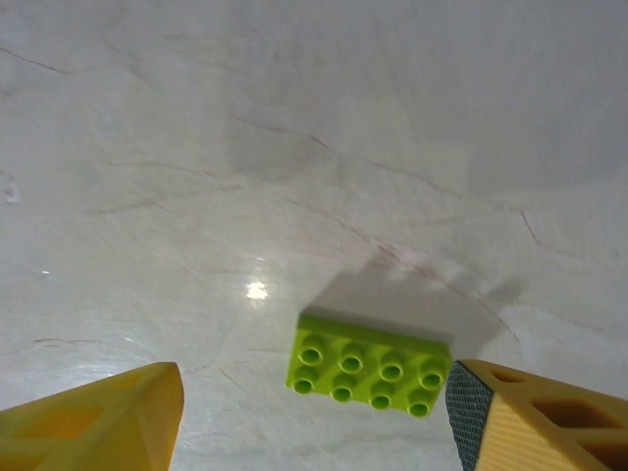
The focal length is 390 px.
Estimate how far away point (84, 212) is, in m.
0.15
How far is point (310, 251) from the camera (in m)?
0.15
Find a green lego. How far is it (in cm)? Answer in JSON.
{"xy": [347, 362], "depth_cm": 15.2}
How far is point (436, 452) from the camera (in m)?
0.18
